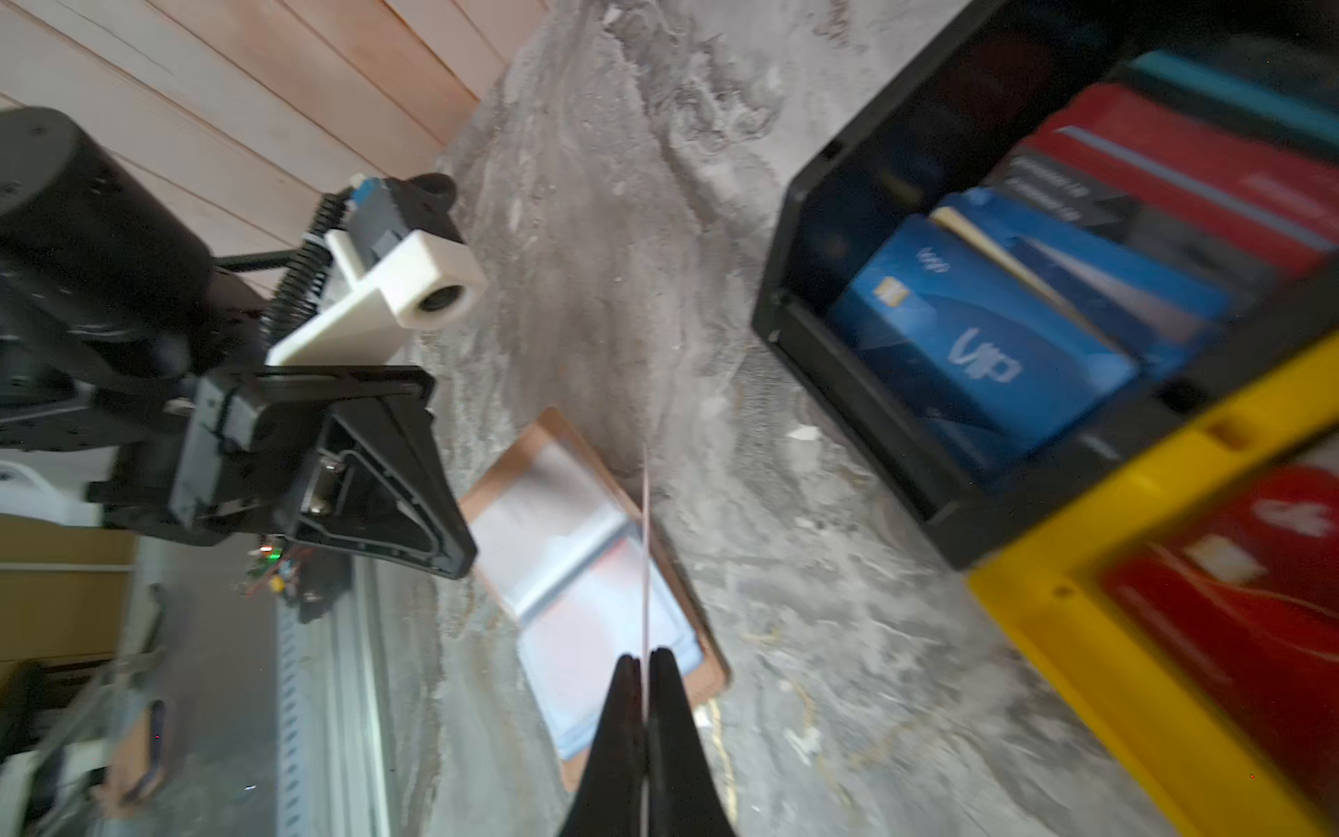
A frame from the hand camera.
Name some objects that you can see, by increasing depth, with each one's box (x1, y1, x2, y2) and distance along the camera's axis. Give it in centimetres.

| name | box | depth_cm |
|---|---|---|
| blue card | [939, 188, 1232, 377] | 14.6 |
| black plastic bin | [753, 0, 1339, 568] | 15.9 |
| blue card | [826, 216, 1137, 478] | 16.6 |
| white card | [518, 535, 704, 760] | 24.0 |
| white card | [470, 442, 629, 625] | 26.6 |

